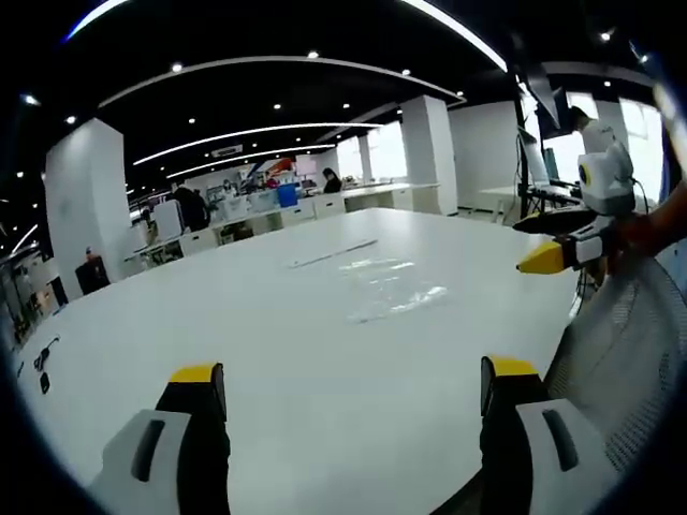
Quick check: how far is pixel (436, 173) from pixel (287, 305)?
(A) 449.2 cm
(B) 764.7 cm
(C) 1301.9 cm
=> A
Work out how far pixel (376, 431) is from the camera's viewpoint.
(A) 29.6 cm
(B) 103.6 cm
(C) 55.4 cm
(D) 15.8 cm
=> D
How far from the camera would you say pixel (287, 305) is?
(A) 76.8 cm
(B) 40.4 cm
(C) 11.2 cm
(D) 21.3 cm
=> B
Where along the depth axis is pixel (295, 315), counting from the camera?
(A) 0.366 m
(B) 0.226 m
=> A
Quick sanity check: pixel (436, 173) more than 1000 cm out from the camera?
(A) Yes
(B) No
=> B
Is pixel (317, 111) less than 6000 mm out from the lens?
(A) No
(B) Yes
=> B
